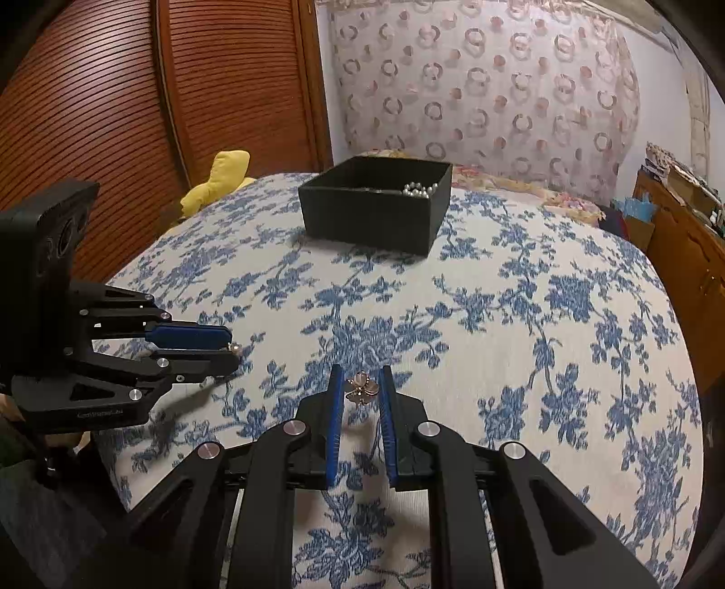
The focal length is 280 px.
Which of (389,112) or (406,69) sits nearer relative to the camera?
(406,69)

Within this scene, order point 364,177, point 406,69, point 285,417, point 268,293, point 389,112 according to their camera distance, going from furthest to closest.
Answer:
point 389,112 → point 406,69 → point 364,177 → point 268,293 → point 285,417

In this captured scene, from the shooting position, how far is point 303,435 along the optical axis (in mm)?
74

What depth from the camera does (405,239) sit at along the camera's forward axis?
0.776 ft

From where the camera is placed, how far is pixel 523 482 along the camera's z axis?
51 millimetres

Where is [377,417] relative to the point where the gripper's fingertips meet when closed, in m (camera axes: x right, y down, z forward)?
(0.008, 0.023, 0.011)

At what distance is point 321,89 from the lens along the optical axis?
5.386ft

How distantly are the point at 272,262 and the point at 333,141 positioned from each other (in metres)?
2.280

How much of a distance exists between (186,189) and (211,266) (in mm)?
771

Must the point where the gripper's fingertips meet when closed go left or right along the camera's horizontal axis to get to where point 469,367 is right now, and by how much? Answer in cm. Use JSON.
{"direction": "right", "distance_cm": 6.4}

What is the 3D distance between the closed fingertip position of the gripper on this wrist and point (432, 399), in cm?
4.4

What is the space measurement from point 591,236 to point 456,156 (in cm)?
188.9

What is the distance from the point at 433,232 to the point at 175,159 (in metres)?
0.923

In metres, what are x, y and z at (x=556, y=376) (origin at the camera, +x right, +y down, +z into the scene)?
(0.124, 0.045, 0.141)

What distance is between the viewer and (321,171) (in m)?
1.364

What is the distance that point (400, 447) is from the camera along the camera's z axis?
73mm

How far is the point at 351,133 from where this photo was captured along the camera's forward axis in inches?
79.92

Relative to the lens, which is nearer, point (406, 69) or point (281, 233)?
point (281, 233)

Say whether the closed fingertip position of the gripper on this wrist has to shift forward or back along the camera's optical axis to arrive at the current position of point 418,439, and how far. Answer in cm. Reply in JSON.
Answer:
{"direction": "back", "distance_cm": 5.5}

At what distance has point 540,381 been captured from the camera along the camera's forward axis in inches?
5.55

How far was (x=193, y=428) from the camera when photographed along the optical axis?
137 mm

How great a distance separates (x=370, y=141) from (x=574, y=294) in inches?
89.07

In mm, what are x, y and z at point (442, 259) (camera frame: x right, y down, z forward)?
(71, -41, 238)

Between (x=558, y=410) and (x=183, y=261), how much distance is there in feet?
1.265

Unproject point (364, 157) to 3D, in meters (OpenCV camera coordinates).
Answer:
(0.004, -0.187, 0.318)

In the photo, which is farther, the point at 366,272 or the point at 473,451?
the point at 366,272

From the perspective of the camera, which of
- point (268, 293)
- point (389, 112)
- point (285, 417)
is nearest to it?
point (285, 417)
